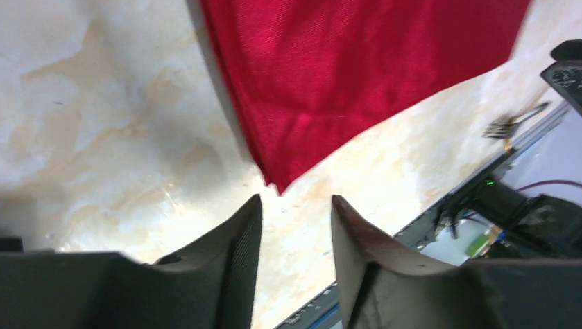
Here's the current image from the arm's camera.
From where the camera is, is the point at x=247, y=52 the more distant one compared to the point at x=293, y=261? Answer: nope
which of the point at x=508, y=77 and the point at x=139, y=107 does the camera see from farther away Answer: the point at x=508, y=77
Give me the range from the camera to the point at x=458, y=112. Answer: 28.2 centimetres
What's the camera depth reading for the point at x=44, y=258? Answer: 3.4 centimetres
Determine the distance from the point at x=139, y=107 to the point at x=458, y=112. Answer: 27.8 centimetres
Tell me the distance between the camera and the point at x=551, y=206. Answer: 38.8 centimetres
